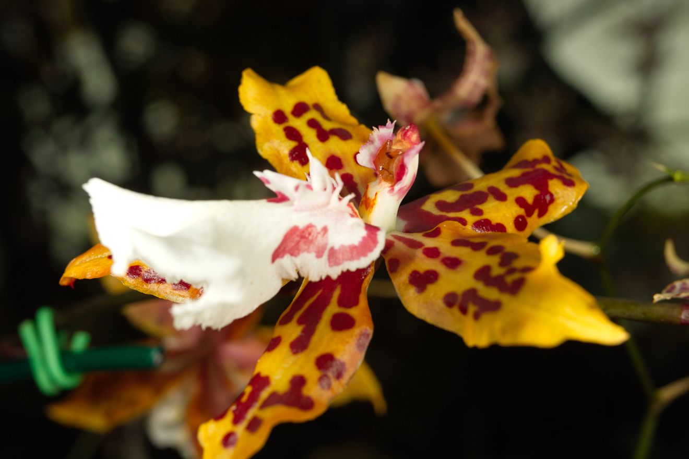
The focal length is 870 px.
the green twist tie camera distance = 15.1 cm.
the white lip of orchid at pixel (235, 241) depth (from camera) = 10.3 cm.
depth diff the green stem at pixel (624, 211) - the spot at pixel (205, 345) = -5.4 cm.
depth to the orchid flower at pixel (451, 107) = 15.2 cm.
